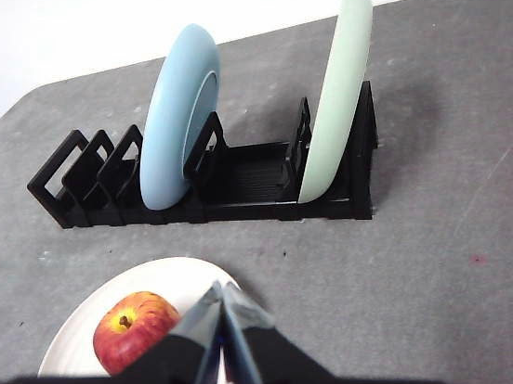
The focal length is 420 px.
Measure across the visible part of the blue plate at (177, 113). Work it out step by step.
Real size ~ 18.5 cm
Opposite edges: (151, 210), (205, 30)
Size in the image = sqrt((205 - 151)**2 + (210 - 30)**2) = 188 px
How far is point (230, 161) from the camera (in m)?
0.526
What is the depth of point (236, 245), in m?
0.435
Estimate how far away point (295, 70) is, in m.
0.647
